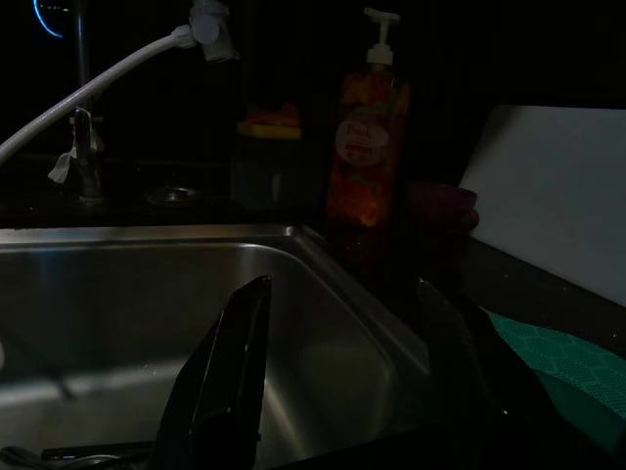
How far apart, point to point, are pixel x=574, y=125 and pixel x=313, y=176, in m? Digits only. 0.35
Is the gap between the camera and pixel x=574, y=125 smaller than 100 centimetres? yes
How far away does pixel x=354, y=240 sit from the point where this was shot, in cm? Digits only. 51
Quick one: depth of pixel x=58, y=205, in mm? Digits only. 502
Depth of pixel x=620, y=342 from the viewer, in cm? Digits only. 34
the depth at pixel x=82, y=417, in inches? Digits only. 18
